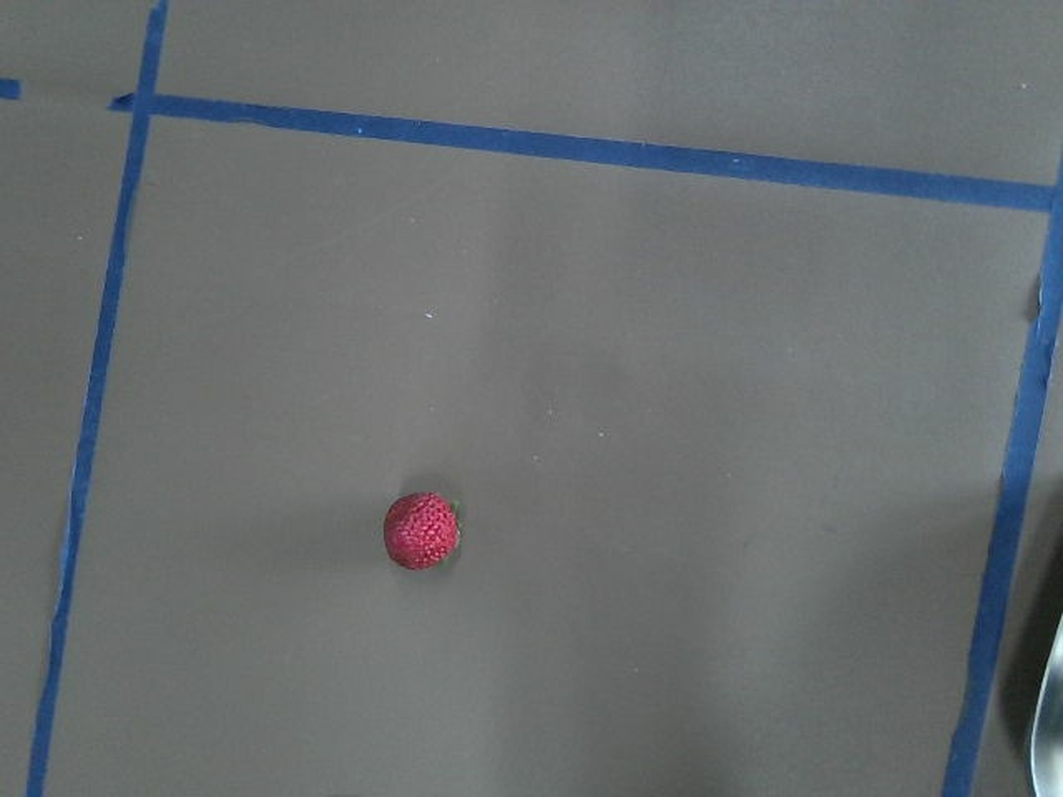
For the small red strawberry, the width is 30 mm.
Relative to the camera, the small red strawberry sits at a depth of 309 mm.
